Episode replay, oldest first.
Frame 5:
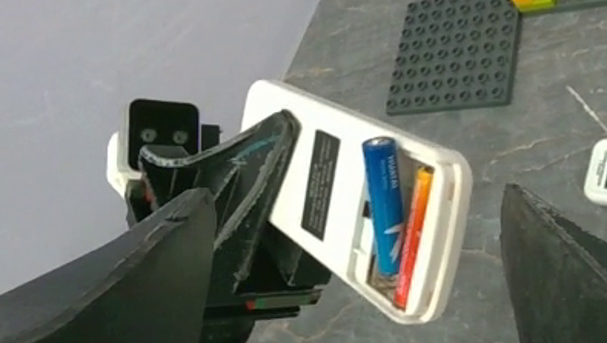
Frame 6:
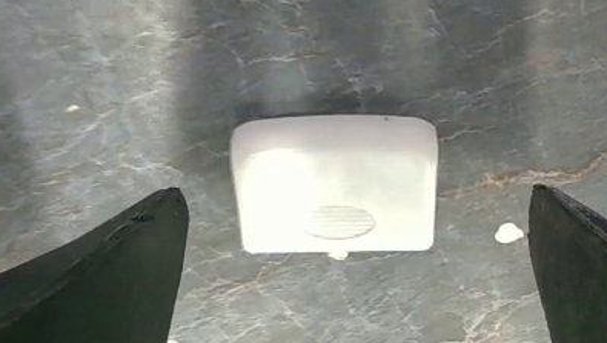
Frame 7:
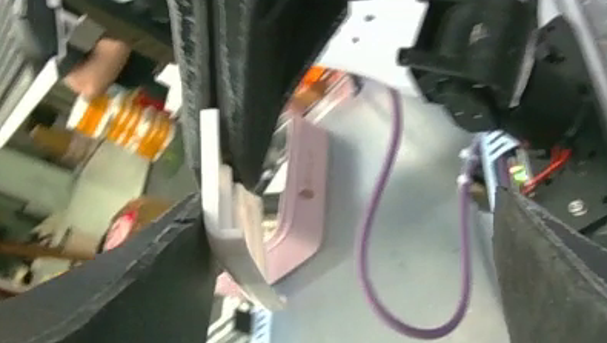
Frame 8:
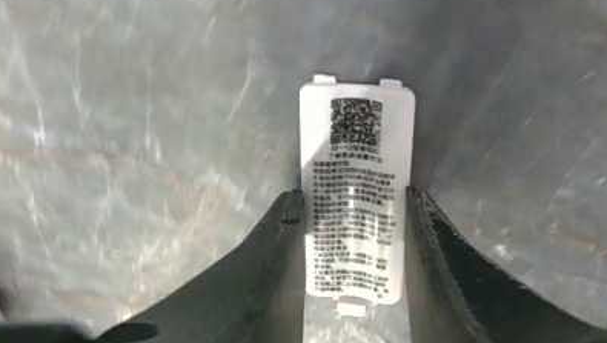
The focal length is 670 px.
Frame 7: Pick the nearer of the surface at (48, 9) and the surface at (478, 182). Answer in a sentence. The surface at (478, 182) is closest.
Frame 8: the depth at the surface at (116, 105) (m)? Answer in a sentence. I'd estimate 0.147 meters.
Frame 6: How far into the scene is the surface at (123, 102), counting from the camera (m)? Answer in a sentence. The depth is 0.160 meters.
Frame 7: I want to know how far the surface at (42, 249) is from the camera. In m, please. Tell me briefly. Roughly 4.622 meters from the viewpoint.
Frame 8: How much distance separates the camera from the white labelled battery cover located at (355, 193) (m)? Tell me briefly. About 0.152 meters from the camera.
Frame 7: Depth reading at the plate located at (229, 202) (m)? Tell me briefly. Approximately 0.148 meters.
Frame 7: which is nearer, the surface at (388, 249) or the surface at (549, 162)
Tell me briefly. The surface at (549, 162), it seems.
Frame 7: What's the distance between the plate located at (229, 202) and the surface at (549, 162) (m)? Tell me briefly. approx 0.387 meters
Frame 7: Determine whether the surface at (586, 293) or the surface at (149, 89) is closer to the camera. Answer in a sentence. The nearer one is the surface at (586, 293).
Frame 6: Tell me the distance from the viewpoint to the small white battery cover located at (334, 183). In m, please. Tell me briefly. Roughly 0.160 meters from the viewpoint.
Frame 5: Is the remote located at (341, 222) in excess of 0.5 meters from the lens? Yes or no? No
